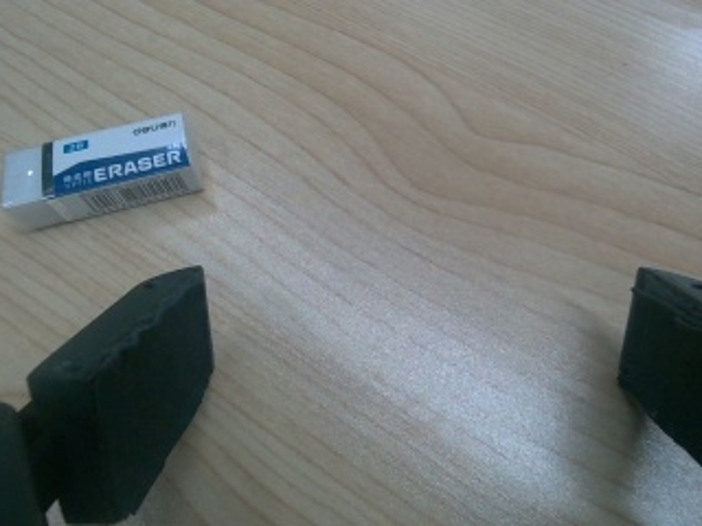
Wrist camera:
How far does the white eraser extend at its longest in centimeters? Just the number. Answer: 4.3
